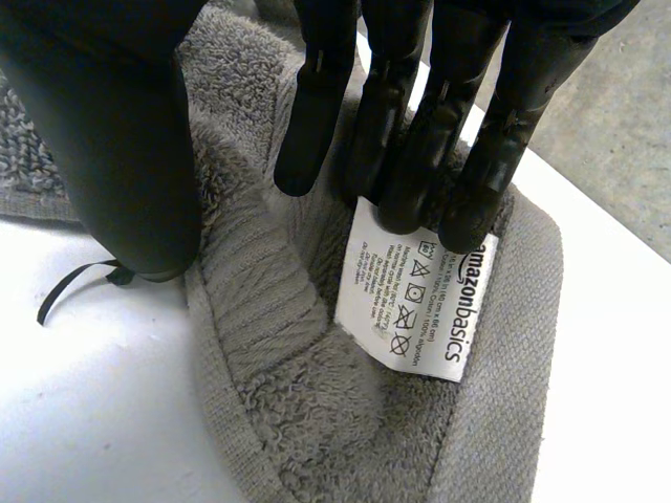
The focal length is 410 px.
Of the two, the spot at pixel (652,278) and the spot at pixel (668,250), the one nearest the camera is the spot at pixel (652,278).
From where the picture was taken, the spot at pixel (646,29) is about 46.6 centimetres away.
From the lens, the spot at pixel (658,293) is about 33.6 centimetres away.
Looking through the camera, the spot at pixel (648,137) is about 47.1 centimetres away.
